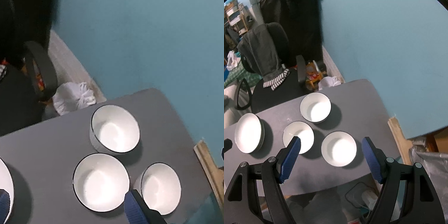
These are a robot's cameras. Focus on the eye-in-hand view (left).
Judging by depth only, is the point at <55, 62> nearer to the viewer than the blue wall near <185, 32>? No
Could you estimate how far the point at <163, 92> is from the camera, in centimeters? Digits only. 58.5
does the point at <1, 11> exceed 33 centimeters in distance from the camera Yes
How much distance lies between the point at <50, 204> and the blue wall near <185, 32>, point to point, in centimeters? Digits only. 53.0
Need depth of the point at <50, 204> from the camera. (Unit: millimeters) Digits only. 292
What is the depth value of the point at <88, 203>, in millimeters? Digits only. 316
